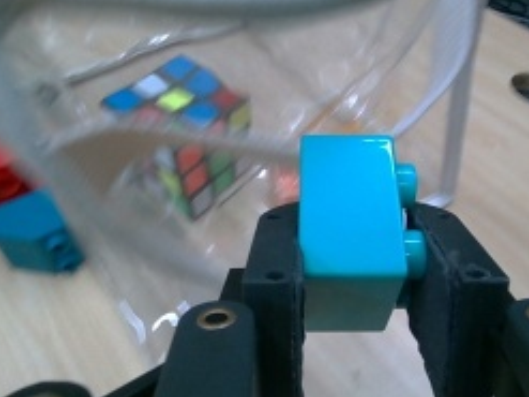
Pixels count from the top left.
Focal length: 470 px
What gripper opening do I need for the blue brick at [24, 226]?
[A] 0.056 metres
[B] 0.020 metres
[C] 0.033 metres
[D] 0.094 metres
[C]
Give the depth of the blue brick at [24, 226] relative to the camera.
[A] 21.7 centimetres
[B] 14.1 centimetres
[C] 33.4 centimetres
[A]
